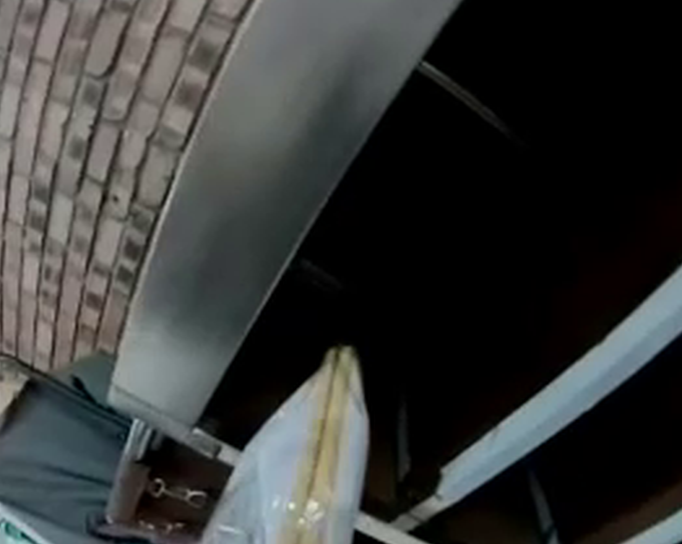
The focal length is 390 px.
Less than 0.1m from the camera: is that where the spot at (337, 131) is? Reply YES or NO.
NO
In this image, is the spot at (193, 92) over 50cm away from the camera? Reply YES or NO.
YES
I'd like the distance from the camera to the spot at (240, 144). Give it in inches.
8.0
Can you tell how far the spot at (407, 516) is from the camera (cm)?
33.1
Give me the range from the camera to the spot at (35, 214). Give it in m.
0.746
